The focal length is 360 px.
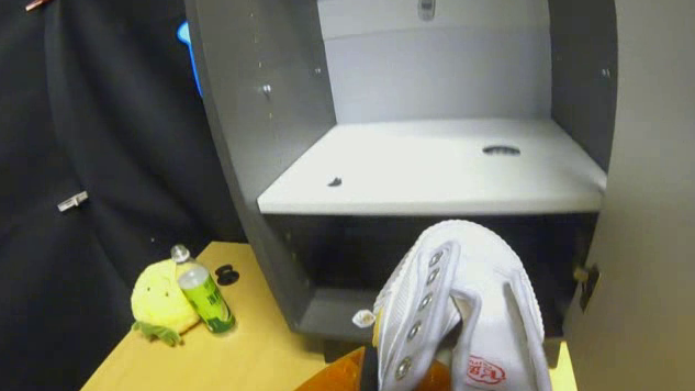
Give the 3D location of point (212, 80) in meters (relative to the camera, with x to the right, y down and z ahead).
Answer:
(-0.127, -0.120, 0.302)

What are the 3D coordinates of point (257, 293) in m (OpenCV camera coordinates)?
(-0.187, 0.228, 0.697)

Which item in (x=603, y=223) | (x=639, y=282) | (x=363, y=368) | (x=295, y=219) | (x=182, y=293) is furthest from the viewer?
(x=182, y=293)

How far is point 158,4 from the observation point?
0.654 metres

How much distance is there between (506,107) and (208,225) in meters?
0.757

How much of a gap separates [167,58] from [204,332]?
681mm

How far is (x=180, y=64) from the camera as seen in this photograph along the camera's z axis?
71.5 cm

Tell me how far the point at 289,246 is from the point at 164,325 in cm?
37.7

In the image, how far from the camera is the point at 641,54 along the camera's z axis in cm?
16.9

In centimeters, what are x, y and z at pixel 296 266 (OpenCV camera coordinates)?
(-6.4, 10.1, 44.1)

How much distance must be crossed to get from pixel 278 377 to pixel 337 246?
0.263m

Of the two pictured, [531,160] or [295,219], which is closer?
[531,160]

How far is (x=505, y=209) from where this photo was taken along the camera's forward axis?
29.4cm

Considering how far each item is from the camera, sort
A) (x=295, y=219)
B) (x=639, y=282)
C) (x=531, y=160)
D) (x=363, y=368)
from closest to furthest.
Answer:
(x=363, y=368) → (x=639, y=282) → (x=531, y=160) → (x=295, y=219)

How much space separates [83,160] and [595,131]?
43.33 inches

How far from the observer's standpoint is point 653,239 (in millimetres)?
180

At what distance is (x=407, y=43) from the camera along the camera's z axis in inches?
19.05

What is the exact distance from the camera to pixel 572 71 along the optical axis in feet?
1.159

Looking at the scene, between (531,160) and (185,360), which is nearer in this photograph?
(531,160)

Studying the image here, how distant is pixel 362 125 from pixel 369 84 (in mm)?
76

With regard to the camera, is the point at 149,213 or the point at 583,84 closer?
the point at 583,84

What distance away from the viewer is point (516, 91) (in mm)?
471

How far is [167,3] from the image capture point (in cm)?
65.3
